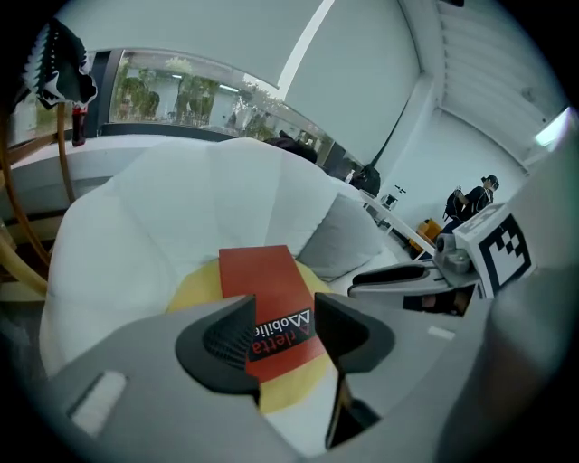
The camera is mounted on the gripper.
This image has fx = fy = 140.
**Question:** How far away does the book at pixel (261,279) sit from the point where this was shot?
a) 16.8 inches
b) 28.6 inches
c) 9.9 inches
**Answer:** c

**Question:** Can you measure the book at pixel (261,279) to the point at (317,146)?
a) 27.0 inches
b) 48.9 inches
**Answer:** b

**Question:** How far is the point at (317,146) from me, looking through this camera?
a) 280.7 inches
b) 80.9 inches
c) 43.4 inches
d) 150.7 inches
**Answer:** c

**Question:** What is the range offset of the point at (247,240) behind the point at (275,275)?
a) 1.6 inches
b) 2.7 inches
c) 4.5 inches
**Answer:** c

